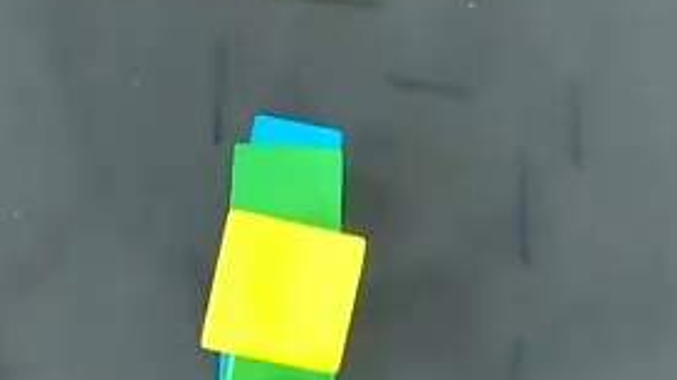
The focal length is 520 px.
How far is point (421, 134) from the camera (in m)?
0.203
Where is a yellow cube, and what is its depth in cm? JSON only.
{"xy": [282, 294], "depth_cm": 10.9}
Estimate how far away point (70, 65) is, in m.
0.191
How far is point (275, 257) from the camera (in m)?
0.109
